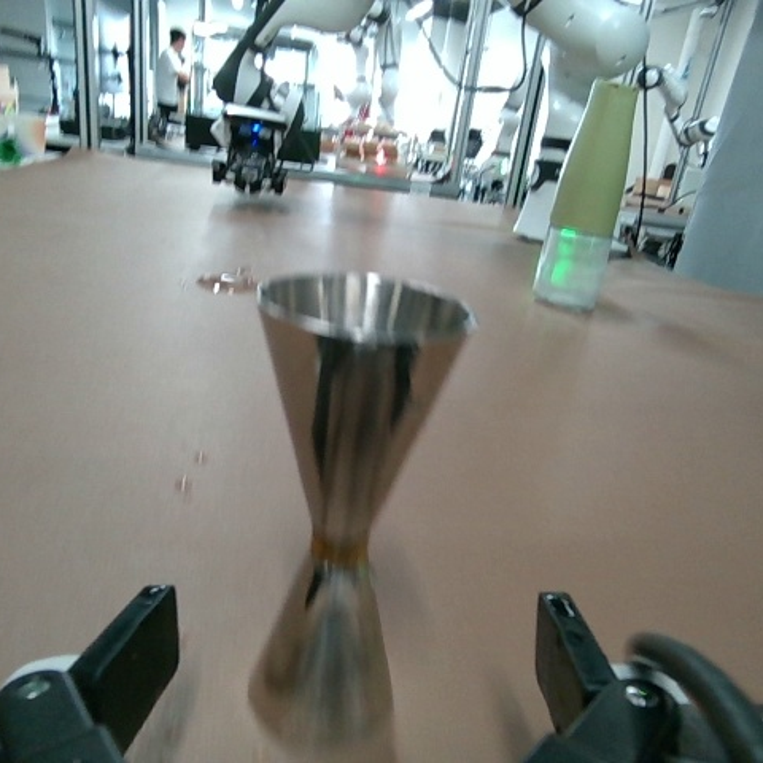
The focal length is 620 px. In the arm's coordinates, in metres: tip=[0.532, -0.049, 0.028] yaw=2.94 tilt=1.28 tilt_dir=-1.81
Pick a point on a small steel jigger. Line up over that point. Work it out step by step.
Small steel jigger: at (361, 399)
Going straight down, the gripper lands at: (347, 703)
Gap right in the picture ≈ -0.005 m, ignoring height (the point only appears right of the landing spot because of the viewpoint)
Gap up in the picture ≈ 0.019 m
Picture right, in the arm's axes = (cos(yaw), sin(yaw)) = (cos(2.94), sin(2.94)) = (-0.980, 0.200)
Picture up, in the arm's axes = (-sin(yaw), cos(yaw)) = (-0.200, -0.980)
Move = gap right × picture right + gap up × picture up = -0.005 × (-0.980, 0.200) + 0.019 × (-0.200, -0.980) = (0.001, -0.020) m
New position = tip + move = (0.532, -0.049) + (0.001, -0.020) = (0.533, -0.069) m
Length of the move = √(0.001² + (-0.020)²) = 0.02002 m
Lined up before moving (within 0.02 m)? 0.02002 ≥ 0.02, so no
